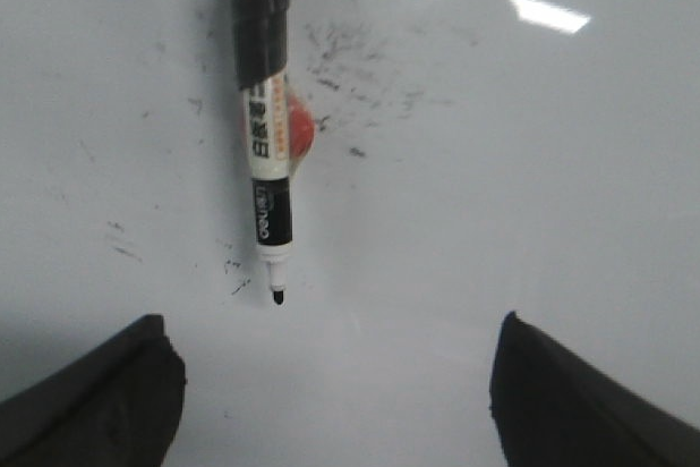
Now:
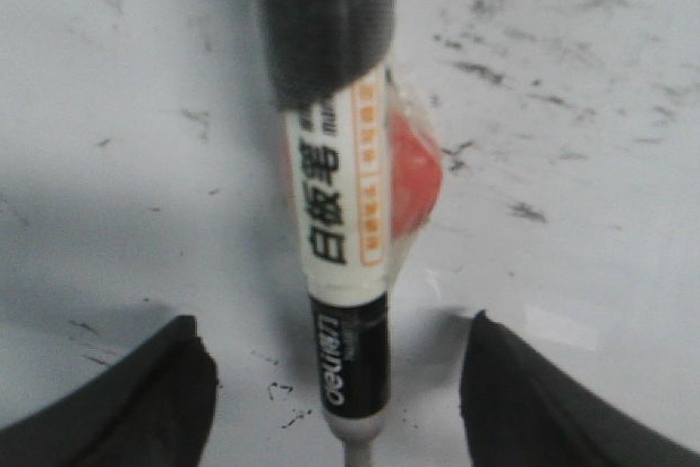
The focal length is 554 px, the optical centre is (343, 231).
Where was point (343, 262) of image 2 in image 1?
[268, 156]
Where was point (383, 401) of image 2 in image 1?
[288, 239]
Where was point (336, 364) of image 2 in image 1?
[265, 213]
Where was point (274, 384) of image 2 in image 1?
[228, 262]
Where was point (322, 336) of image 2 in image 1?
[258, 198]
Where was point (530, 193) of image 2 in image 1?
[356, 142]
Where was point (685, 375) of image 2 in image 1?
[442, 244]
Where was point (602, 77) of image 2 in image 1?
[380, 88]
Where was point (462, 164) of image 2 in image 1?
[324, 128]
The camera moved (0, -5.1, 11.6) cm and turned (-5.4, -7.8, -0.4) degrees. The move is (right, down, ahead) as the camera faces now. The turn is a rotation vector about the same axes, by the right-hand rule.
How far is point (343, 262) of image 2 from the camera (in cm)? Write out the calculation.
Same point in image 1: (268, 156)
Lens distortion: small
With the camera's turn undone = (268, 156) rotated by (5.4, 7.8, 0.4) degrees = (344, 103)
Parallax in y = 103 − 262 = -159 px
Pixels from centre = 103 − 231 = -128 px
Depth = (focal length × move down − pixels from centre × move ahead) / parallax = (554 × (-5.1) − (-128) × 11.6) / (-159) = (-2825.4 − (-1484.8)) / (-159) = -1340.6 / (-159) = 8.4 cm
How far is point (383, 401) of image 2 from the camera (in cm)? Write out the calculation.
Same point in image 1: (288, 239)
Lens distortion: small
With the camera's turn undone = (288, 239) rotated by (5.4, 7.8, 0.4) degrees = (364, 187)
Parallax in y = 187 − 401 = -214 px
Pixels from centre = 187 − 231 = -44 px
Depth = (focal length × move down − pixels from centre × move ahead) / parallax = (554 × (-5.1) − (-44) × 11.6) / (-214) = (-2825.4 − (-510.4)) / (-214) = -2315 / (-214) = 10.8 cm
